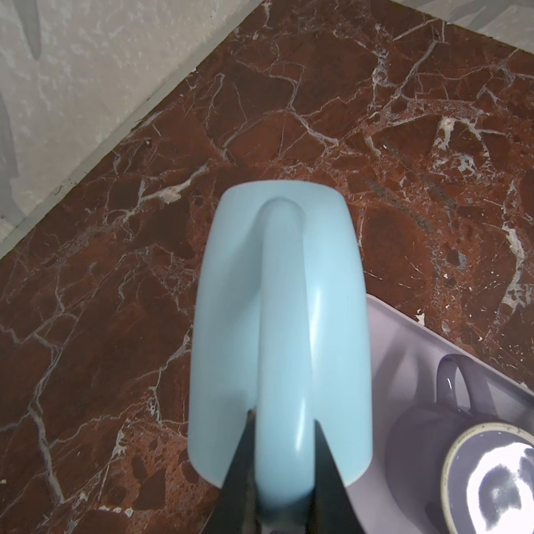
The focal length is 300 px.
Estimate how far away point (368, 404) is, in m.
0.123
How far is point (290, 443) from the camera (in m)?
0.065
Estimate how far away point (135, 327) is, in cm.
28.9
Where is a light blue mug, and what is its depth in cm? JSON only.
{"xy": [280, 329], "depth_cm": 7.4}
